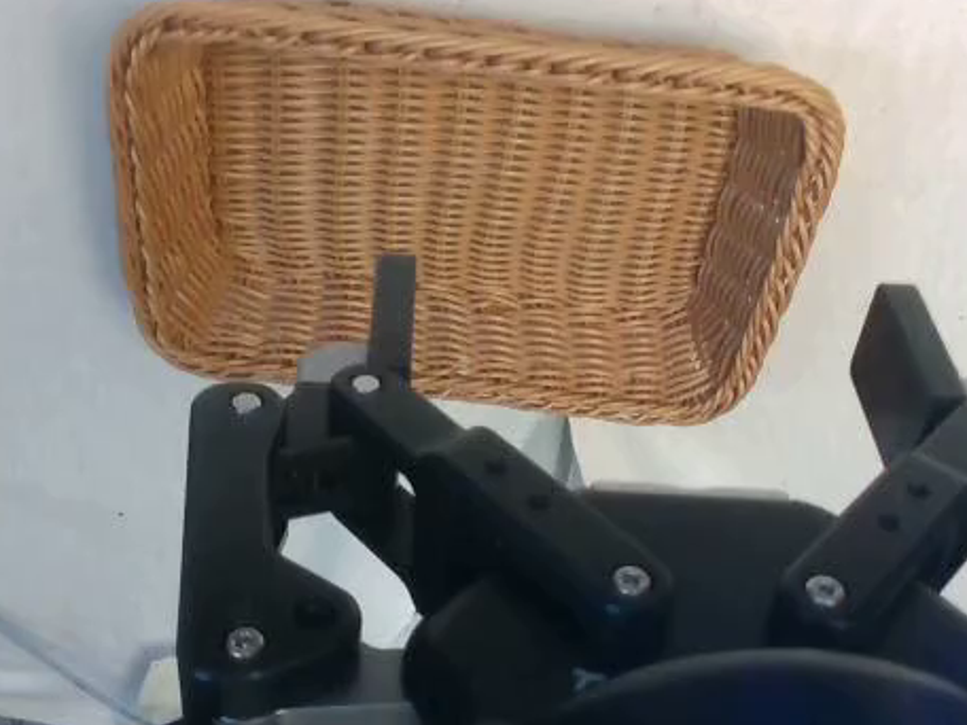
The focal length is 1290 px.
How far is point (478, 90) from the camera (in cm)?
57.2
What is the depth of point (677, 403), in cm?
64.0
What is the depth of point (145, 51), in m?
0.50
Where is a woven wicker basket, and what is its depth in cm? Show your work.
Position in the image: (607, 206)
Endpoints: (117, 171), (806, 248)
Span in pixels = √((806 − 117)² + (248 − 171)²) = 693 px
Physical span ≈ 29.8 cm
Distance = focal length × physical span / span in pixels = 1290 × 29.8 / 693 = 55.5 cm
